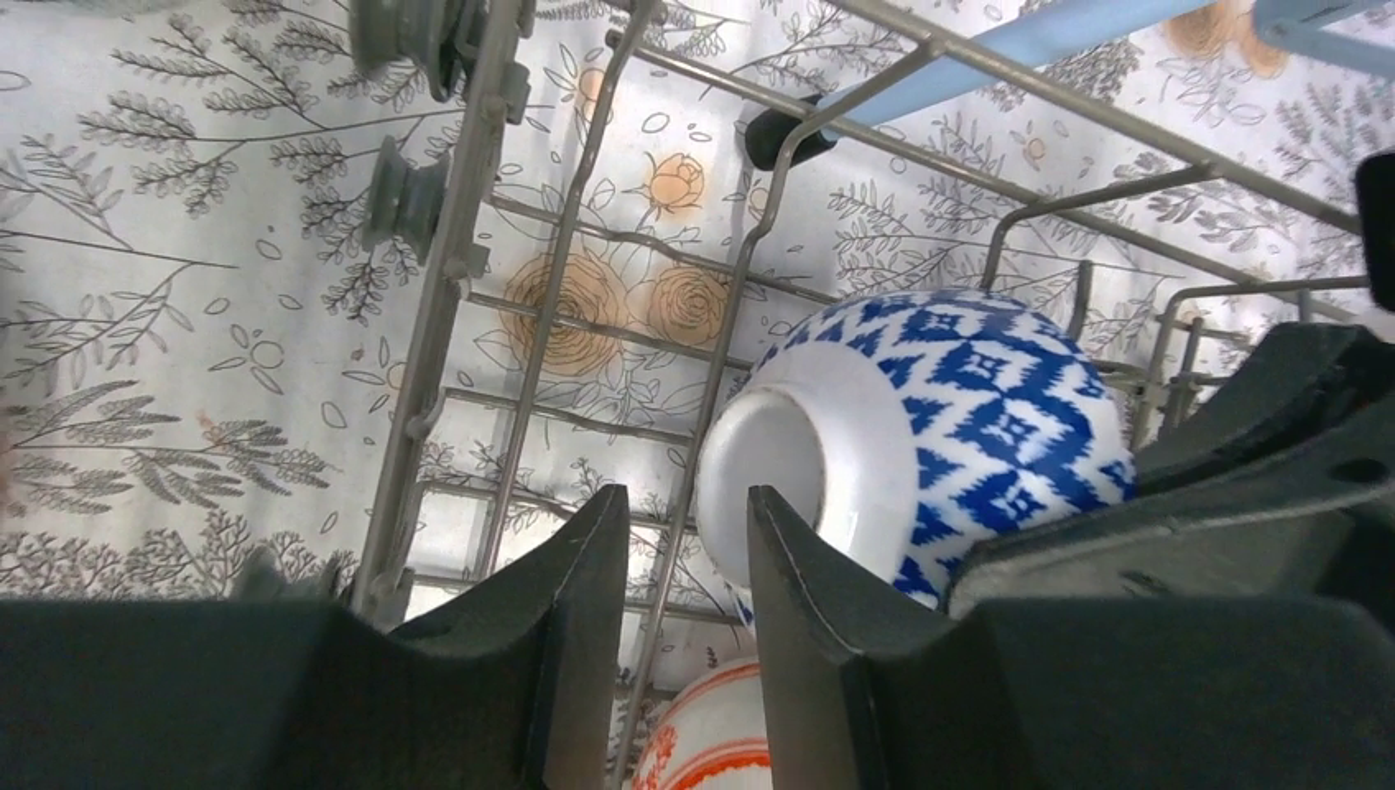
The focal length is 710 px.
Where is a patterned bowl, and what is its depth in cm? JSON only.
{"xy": [922, 418], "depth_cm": 14.9}
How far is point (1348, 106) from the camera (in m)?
0.32
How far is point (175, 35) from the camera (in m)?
0.19
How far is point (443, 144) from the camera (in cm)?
20.7
